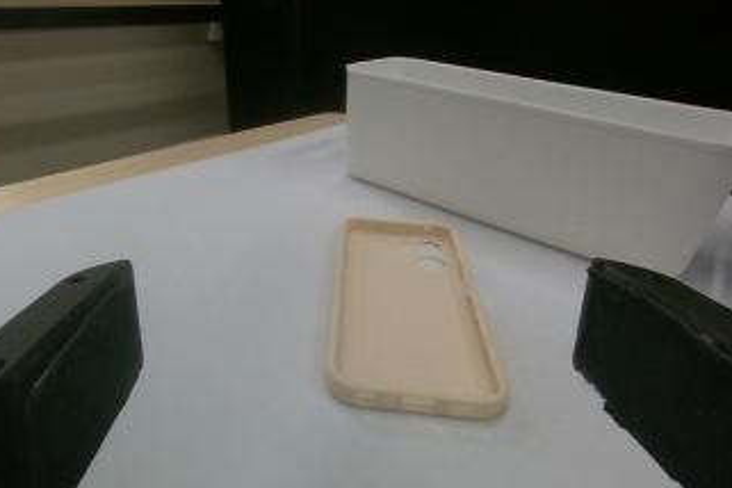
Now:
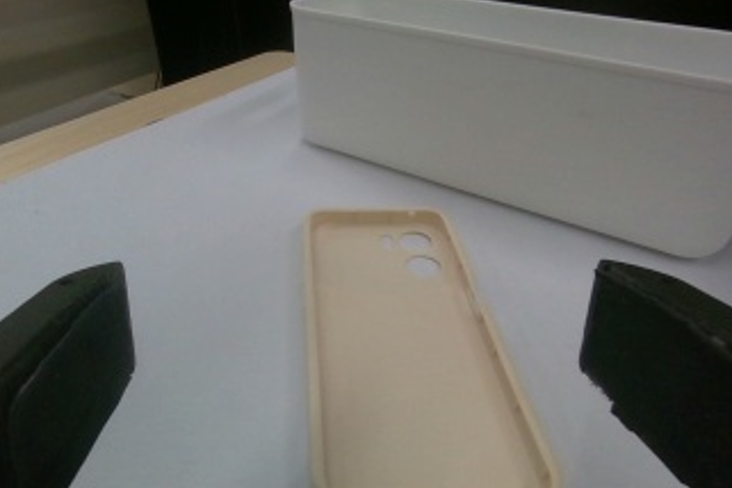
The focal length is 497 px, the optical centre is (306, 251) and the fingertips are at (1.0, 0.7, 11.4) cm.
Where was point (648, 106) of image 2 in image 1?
[615, 149]
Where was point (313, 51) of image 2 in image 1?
[361, 104]
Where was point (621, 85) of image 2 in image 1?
[592, 133]
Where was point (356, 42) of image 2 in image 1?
[394, 96]
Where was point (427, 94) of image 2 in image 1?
[446, 138]
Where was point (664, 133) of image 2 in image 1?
[628, 171]
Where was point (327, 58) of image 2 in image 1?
[371, 109]
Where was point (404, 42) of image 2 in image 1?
[430, 97]
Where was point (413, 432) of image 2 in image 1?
[404, 356]
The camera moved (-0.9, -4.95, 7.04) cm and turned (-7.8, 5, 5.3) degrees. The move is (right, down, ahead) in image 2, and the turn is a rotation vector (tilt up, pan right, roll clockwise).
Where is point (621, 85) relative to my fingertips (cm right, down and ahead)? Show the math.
Match in image 1: (592, 133)
Lens distortion: small
Without the rotation = (592, 133) rotated by (7.8, -5, -5.3) degrees = (533, 41)
Parallax in x = 533 - 621 = -88 px
Pixels from centre = 533 - 306 = 227 px
Depth = (focal length * move right - pixels from centre * move ahead) / parallax = (497 * (-0.9) - 227 * 7.04) / (-88) = (-447.3 - 1598.08) / (-88) = -2045.38 / (-88) = 23.2 cm
Right of the camera ≈ 14.9 cm
Down from the camera ≈ -7.9 cm
From the fingertips = (right, down, depth) - fingertips = (14.9, -7.9, 23.2) - (1.0, 0.7, 11.4) = (13.9, -8.6, 11.8) cm
Is that point where the fingertips would close? no
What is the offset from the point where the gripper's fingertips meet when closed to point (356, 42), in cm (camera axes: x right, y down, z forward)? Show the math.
Match in image 1: (394, 96)
Lens distortion: small
Without the rotation = (394, 96) rotated by (7.8, -5, -5.3) degrees = (335, 14)
Parallax in y = 14 - 42 = -28 px
Pixels from centre = 14 - 251 = -237 px
Depth = (focal length * move down - pixels from centre * move ahead) / parallax = (497 * (-4.95) - (-237) * 7.04) / (-28) = (-2460.15 - (-1668.48)) / (-28) = -791.67 / (-28) = 28.3 cm
Right of the camera ≈ 2.9 cm
Down from the camera ≈ -12.0 cm
From the fingertips = (right, down, depth) - fingertips = (2.9, -12.0, 28.3) - (1.0, 0.7, 11.4) = (1.9, -12.7, 16.9) cm
Is that point where the fingertips would close? no
